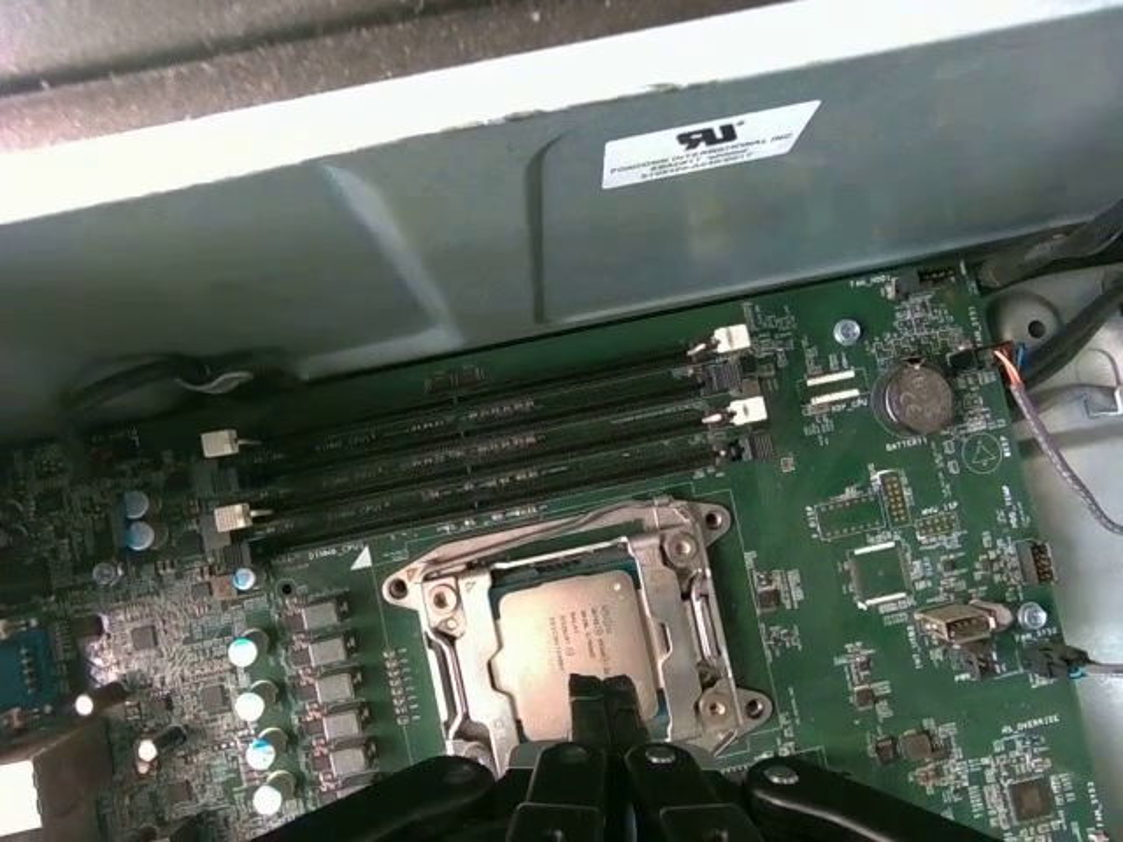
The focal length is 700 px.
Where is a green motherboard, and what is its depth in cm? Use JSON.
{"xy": [825, 420], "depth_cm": 20.8}
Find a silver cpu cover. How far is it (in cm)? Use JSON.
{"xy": [504, 641], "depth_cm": 19.4}
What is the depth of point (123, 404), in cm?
18.7
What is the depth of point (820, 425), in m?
0.208
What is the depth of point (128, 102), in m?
0.057
